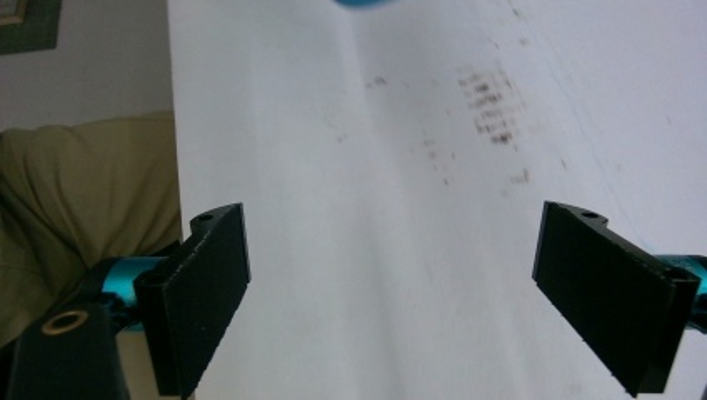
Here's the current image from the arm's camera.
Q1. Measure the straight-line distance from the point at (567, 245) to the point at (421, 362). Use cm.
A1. 16.2 centimetres

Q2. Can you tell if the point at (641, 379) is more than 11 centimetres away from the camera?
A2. No

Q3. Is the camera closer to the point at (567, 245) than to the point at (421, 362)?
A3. Yes

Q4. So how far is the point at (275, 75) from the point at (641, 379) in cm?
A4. 28.5 centimetres

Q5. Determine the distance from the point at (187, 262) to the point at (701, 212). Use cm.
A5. 32.5 centimetres

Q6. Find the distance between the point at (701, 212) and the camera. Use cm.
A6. 24.8 centimetres

